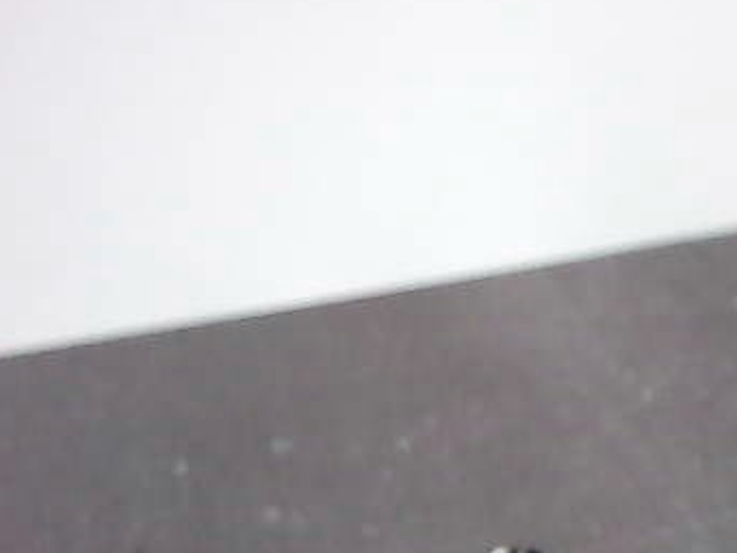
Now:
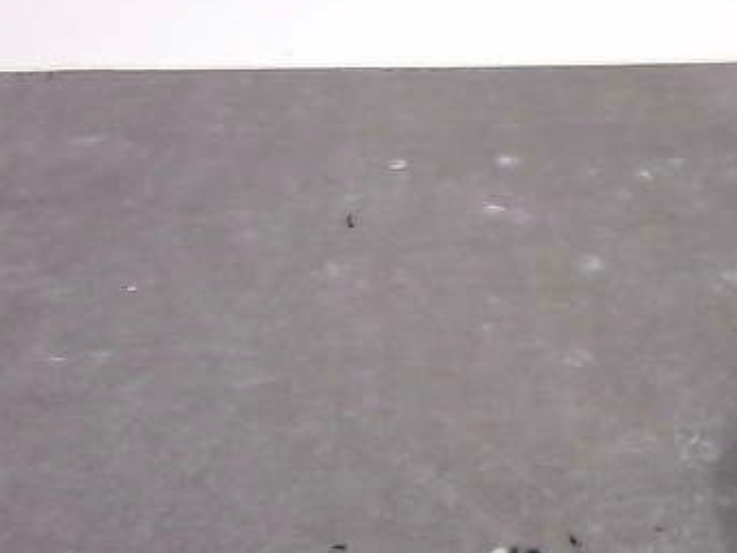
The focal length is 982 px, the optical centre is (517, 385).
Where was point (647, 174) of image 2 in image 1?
[405, 444]
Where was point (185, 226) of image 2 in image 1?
out of view
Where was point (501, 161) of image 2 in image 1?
[276, 448]
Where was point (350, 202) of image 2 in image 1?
[139, 531]
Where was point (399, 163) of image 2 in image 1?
[183, 466]
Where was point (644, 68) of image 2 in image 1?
[401, 296]
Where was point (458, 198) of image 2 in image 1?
[239, 506]
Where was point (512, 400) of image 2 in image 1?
out of view
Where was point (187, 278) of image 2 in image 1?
out of view
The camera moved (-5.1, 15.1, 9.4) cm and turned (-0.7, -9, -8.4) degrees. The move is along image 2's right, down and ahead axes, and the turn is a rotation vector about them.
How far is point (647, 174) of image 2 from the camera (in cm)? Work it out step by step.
Match in image 1: (405, 444)
Lens distortion: small
With the camera's turn undone = (405, 444) rotated by (0.7, 9, 8.4) degrees = (553, 426)
Shift in y = 426 - 174 = 252 px
Pixels from centre = 426 - 385 = 41 px
Depth = (focal length × move down - pixels from centre × move ahead) / shift = (982 × 15.1 - 41 × 9.4) / 252 = (14828.2 - 385.4) / 252 = 14442.8 / 252 = 57.3 cm
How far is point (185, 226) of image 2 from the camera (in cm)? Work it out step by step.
Match in image 1: out of view, so can't triangulate
Depth by eye ≈ 49.5 cm
